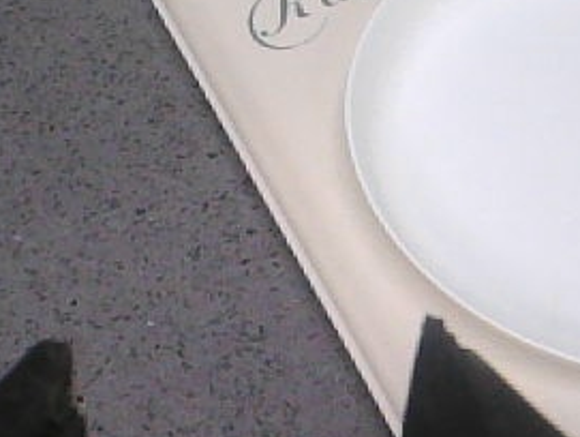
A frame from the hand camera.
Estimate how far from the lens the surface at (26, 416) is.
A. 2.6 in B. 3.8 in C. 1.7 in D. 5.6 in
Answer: B
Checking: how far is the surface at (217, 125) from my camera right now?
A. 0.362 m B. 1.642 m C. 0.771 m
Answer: A
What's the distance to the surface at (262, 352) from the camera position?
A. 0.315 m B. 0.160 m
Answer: A
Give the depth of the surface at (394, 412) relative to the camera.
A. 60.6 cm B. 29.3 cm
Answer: B
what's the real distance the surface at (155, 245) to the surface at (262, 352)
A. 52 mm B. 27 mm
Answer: A
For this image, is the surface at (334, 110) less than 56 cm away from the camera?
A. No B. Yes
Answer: B
